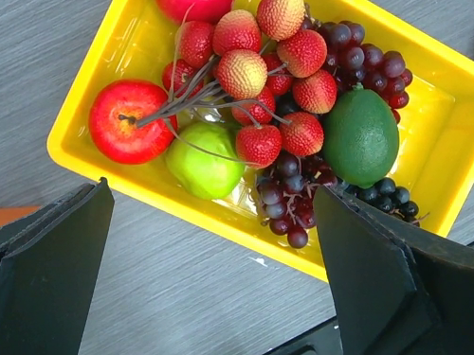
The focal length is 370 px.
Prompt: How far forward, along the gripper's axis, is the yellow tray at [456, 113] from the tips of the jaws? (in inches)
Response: The yellow tray lies ahead of the gripper tips, along the gripper axis, by 7.7 inches.

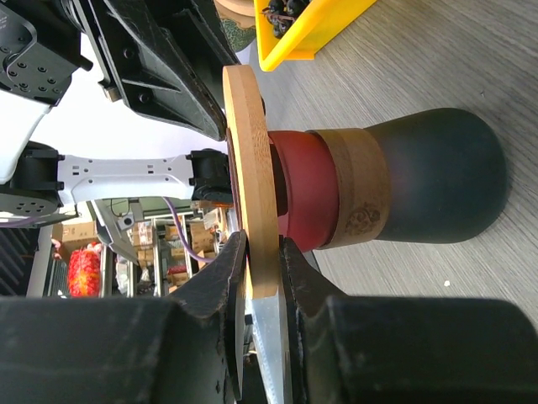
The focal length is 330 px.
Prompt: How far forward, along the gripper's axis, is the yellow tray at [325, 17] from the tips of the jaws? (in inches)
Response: The yellow tray lies ahead of the gripper tips, along the gripper axis, by 8.6 inches.

